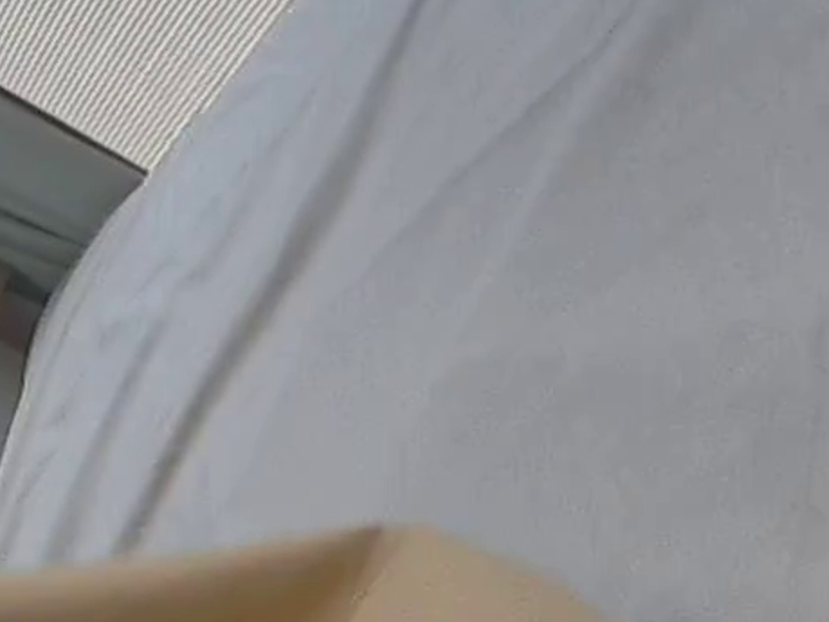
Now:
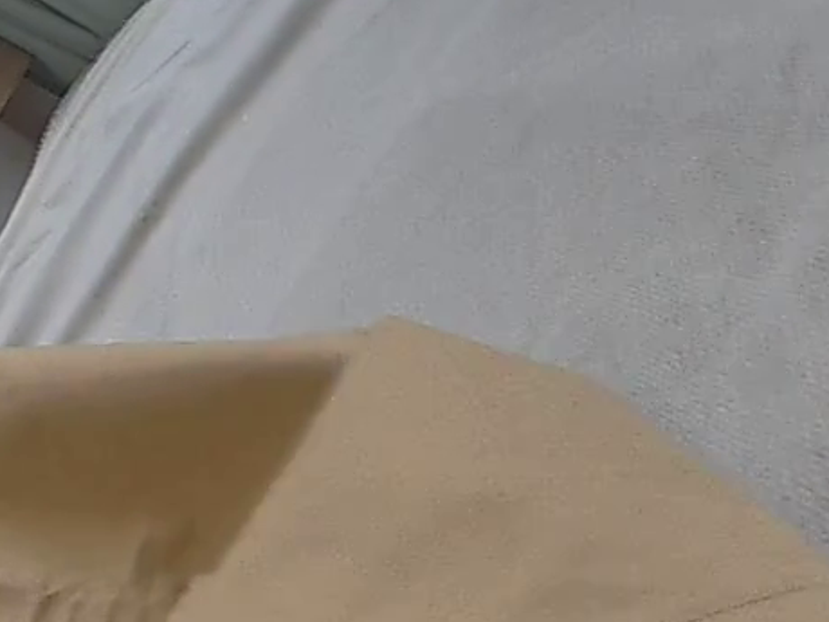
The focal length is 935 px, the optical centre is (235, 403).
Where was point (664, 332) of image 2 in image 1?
[738, 618]
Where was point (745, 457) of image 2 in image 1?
out of view
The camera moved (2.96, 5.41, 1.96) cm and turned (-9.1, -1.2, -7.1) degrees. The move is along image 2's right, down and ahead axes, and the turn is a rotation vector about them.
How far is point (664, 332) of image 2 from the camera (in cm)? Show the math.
In image 1: (738, 618)
Lens distortion: too large to triangulate
Depth ≈ 21.3 cm
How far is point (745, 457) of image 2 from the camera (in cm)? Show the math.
In image 1: out of view, so can't triangulate
Depth ≈ 17.8 cm
